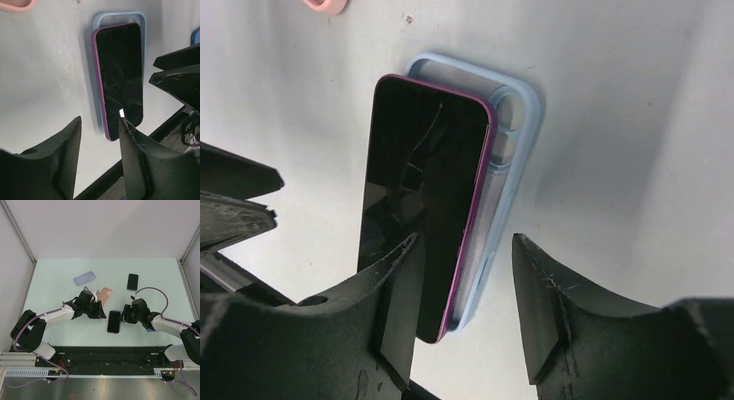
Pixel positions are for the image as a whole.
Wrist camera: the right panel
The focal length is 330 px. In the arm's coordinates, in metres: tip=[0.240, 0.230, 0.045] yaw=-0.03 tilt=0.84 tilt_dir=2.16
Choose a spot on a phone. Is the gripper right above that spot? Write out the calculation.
Phone: at (421, 208)
Spot straight below the gripper: (497, 223)
Offset right in the image: about -0.038 m
Offset up in the image: about 0.007 m
Image right, in the arm's axes = (cos(yaw), sin(yaw)) = (cos(-0.03), sin(-0.03)) = (1.000, -0.030)
Image up, in the arm's axes = (-sin(yaw), cos(yaw)) = (0.030, 1.000)
Move = offset right * image right + offset up * image up = -0.038 * (1.000, -0.030) + 0.007 * (0.030, 1.000) = (-0.038, 0.008) m
New position = tip + move = (0.240, 0.230) + (-0.038, 0.008) = (0.202, 0.238) m
Distance to move = sqrt((-0.038)^2 + 0.008^2) = 0.039 m
Lined up (within 0.02 m)? 0.039 >= 0.02, so no
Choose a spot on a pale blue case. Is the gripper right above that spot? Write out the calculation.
Pale blue case: at (515, 141)
Spot straight below the gripper: (497, 223)
Offset right in the image: about 0.011 m
Offset up in the image: about 0.043 m
Image right, in the arm's axes = (cos(yaw), sin(yaw)) = (cos(-0.03), sin(-0.03)) = (1.000, -0.030)
Image up, in the arm's axes = (-sin(yaw), cos(yaw)) = (0.030, 1.000)
Move = offset right * image right + offset up * image up = 0.011 * (1.000, -0.030) + 0.043 * (0.030, 1.000) = (0.012, 0.043) m
New position = tip + move = (0.240, 0.230) + (0.012, 0.043) = (0.252, 0.273) m
Distance to move = sqrt(0.012^2 + 0.043^2) = 0.045 m
Lined up (within 0.02 m)? 0.045 >= 0.02, so no
